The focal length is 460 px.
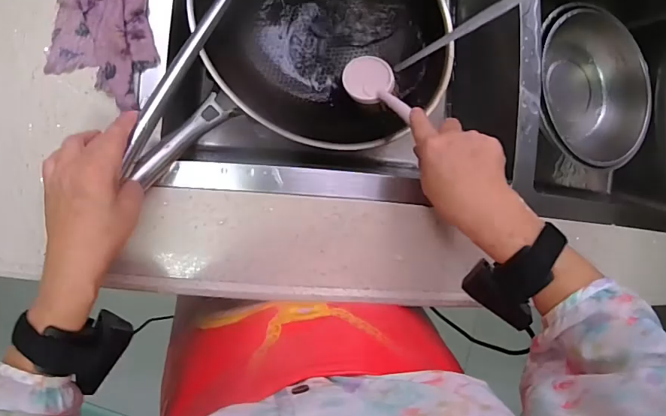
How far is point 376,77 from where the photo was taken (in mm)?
542

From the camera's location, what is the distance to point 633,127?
56.9cm

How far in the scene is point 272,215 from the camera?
0.427 meters

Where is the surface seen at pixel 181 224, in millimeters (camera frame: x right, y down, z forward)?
(-140, 15, 414)

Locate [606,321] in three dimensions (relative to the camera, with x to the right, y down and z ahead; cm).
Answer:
(20.5, 7.8, 29.0)

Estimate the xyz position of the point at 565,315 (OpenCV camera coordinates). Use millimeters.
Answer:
(178, 77, 312)

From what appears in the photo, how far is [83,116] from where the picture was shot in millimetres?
383

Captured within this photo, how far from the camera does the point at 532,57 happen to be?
45.2 cm

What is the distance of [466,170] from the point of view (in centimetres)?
37.1

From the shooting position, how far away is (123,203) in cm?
31.4

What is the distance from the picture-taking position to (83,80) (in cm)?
37.8

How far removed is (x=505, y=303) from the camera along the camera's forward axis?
37.6cm

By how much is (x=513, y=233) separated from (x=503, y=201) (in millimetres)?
28
